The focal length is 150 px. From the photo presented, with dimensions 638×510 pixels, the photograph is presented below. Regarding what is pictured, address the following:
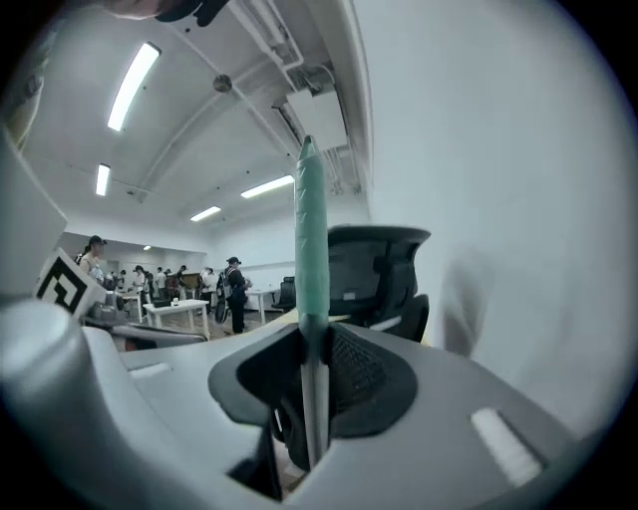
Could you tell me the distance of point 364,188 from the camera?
3.261m

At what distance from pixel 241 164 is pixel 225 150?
48.0cm

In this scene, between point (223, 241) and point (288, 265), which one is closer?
point (288, 265)

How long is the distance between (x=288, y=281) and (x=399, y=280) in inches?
149.31

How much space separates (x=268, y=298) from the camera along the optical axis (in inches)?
166.02

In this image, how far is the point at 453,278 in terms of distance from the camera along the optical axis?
0.346 metres

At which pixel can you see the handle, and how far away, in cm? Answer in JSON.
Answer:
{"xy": [311, 239], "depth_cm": 10.1}

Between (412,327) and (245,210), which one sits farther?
(245,210)

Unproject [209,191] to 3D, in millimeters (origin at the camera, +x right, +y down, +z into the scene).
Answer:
(-2820, -1549, 3437)

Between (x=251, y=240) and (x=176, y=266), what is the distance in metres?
3.155

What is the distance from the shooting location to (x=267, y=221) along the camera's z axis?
437.0 cm

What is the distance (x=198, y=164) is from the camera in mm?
2477

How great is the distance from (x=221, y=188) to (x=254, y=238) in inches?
67.92

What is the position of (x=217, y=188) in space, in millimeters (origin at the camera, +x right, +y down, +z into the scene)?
(-2526, -1579, 3385)

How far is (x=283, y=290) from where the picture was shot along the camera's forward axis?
3.744 meters

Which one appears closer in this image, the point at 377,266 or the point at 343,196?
the point at 377,266

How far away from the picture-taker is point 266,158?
2.740 metres

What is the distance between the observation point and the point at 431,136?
31.1cm
